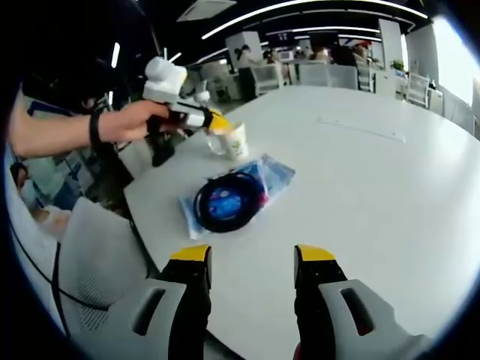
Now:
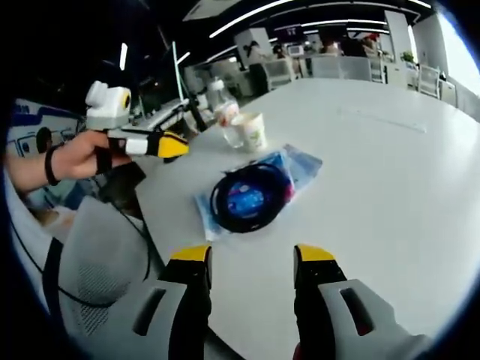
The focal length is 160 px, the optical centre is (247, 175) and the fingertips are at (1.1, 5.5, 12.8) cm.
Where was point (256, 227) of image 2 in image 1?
[233, 228]
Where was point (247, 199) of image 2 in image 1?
[226, 203]
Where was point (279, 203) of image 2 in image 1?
[254, 207]
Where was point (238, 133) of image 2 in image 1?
[221, 142]
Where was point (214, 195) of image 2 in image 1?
[197, 199]
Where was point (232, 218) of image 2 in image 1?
[213, 220]
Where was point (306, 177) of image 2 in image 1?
[280, 184]
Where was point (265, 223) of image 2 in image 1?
[241, 225]
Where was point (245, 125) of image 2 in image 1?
[227, 135]
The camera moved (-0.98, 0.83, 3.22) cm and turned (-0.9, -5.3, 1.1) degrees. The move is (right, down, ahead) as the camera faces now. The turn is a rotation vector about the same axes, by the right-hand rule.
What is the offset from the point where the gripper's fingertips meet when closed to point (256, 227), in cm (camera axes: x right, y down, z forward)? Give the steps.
Same point in image 1: (233, 228)
Lens distortion: small
Corrected for the turn = (233, 228) rotated by (0.9, 5.3, -1.1) degrees = (249, 225)
Shift in x = 249 − 256 = -7 px, too small to triangulate
Depth ≈ 20.1 cm
Right of the camera ≈ 1.2 cm
Down from the camera ≈ 6.8 cm
Offset = (right, down, depth) − fingertips = (1.2, 6.8, 20.1) − (1.1, 5.5, 12.8) = (0.1, 1.3, 7.3) cm
If I closed now, would that point be between the fingertips? no
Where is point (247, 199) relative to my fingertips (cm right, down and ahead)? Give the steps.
Same point in image 1: (226, 203)
Lens distortion: small
Corrected for the turn = (226, 203) rotated by (0.9, 5.3, -1.1) degrees = (241, 200)
Shift in x = 241 − 247 = -6 px, too small to triangulate
Depth ≈ 24.3 cm
Right of the camera = (x − centre x) × depth ÷ focal length = (247 − 247) × 24.3 ÷ 160 = 0.0 cm
Down from the camera = (y − centre y) × depth ÷ focal length = (199 − 175) × 24.3 ÷ 160 = 3.6 cm
Offset = (right, down, depth) − fingertips = (0.0, 3.6, 24.3) − (1.1, 5.5, 12.8) = (-1.1, -1.9, 11.5) cm
If I closed now, would that point be between the fingertips? no
